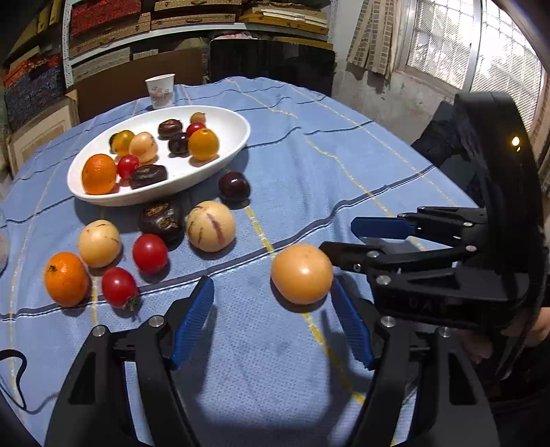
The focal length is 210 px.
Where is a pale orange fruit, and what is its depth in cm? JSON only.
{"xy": [302, 274], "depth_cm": 12.6}
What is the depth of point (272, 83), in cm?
57.7
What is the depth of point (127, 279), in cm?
11.7
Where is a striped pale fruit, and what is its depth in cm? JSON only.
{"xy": [210, 226], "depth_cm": 14.3}
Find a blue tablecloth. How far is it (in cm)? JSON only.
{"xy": [343, 154], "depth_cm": 29.2}
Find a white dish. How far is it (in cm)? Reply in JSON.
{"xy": [237, 120], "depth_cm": 27.5}
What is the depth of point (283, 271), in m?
0.132
